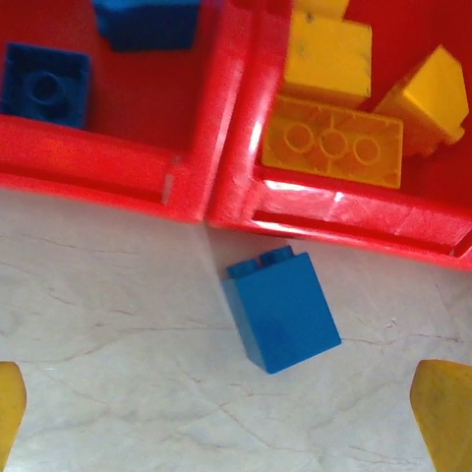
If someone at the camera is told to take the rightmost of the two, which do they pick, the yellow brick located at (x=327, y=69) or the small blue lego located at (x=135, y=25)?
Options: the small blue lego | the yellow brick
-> the yellow brick
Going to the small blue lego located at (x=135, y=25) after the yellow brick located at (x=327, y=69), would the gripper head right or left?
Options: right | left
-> left
